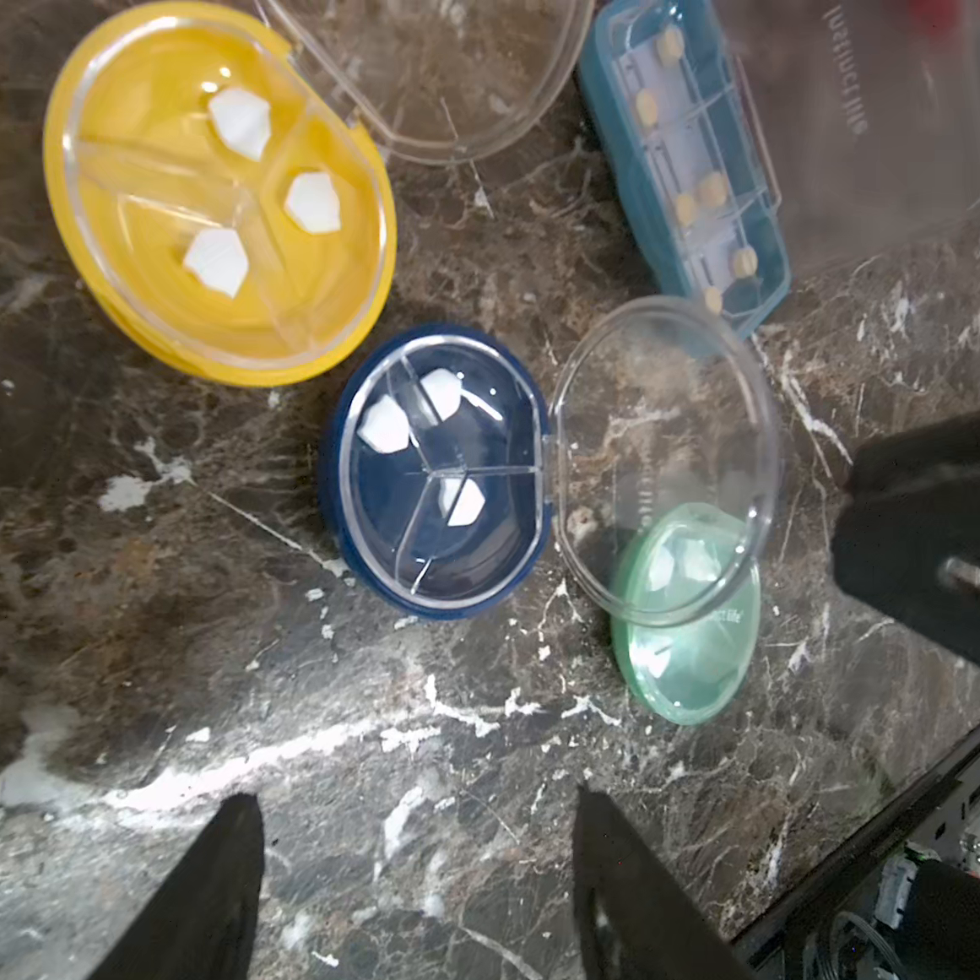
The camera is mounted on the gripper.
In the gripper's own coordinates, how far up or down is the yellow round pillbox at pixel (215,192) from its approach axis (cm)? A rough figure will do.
Move 9 cm up.
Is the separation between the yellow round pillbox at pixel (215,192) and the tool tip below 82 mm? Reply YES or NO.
NO
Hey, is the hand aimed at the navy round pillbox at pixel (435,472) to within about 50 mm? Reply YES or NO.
YES
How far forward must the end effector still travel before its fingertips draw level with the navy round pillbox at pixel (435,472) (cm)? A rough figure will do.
8 cm in the pointing direction.
